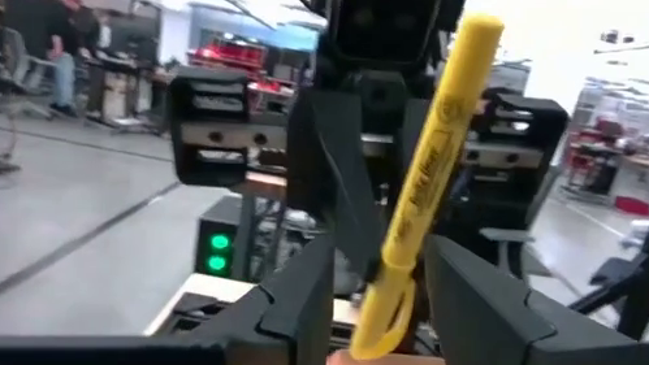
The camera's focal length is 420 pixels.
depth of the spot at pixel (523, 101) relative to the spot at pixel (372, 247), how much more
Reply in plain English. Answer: From the viewpoint, the spot at pixel (523, 101) is farther than the spot at pixel (372, 247) by approximately 6.3 cm.
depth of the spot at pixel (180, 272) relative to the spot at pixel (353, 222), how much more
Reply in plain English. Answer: From the viewpoint, the spot at pixel (180, 272) is farther than the spot at pixel (353, 222) by approximately 248.8 cm.
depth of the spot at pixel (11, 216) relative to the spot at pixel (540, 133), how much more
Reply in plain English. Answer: From the viewpoint, the spot at pixel (11, 216) is farther than the spot at pixel (540, 133) by approximately 281.2 cm.
